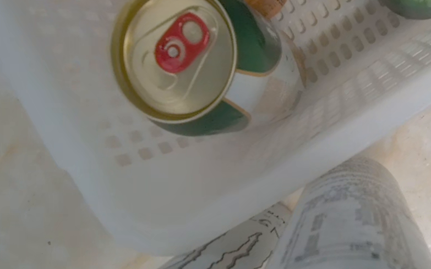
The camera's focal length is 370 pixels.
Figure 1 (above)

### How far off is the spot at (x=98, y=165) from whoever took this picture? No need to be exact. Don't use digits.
eight inches

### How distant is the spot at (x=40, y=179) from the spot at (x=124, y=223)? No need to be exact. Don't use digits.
seven inches

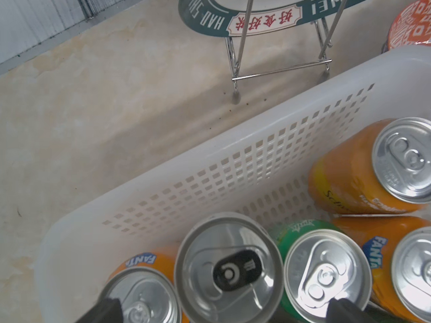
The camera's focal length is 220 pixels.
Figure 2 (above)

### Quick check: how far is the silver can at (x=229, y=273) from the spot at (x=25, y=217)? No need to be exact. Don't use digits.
eleven inches

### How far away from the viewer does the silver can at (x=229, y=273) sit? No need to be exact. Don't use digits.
four inches

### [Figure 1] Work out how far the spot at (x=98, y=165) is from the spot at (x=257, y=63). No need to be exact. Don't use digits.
four inches

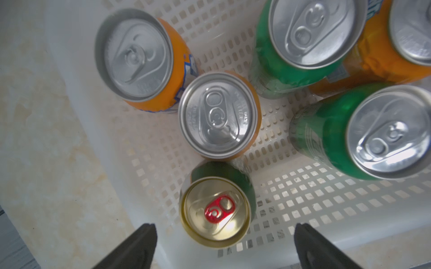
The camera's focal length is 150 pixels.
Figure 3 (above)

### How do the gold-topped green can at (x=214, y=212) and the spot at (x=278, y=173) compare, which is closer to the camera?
the gold-topped green can at (x=214, y=212)

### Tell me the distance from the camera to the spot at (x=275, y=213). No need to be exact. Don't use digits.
six inches

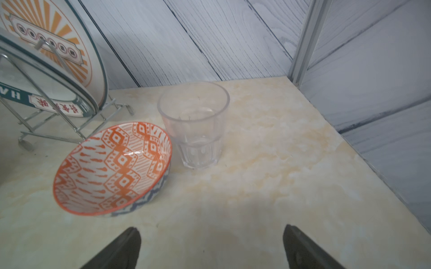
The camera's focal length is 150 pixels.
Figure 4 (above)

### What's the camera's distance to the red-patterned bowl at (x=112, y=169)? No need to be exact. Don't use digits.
eight inches

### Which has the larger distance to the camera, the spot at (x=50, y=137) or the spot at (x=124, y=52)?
the spot at (x=124, y=52)

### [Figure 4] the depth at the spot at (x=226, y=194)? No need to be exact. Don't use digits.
seven inches

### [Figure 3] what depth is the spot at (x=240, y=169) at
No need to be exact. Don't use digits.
five inches

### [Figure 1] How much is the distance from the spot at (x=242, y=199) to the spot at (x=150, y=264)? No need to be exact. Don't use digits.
seven inches

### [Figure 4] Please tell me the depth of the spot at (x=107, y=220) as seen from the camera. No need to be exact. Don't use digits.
seven inches

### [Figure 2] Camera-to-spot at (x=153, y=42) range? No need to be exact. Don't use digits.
twelve inches

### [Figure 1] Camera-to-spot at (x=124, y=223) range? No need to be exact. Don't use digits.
eight inches

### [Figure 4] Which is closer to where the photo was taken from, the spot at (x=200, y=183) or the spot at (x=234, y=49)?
the spot at (x=200, y=183)

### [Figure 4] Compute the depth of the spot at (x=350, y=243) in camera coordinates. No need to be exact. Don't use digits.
six inches

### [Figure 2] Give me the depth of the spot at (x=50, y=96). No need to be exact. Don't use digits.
twelve inches

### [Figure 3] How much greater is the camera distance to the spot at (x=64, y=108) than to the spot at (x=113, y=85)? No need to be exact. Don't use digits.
five inches

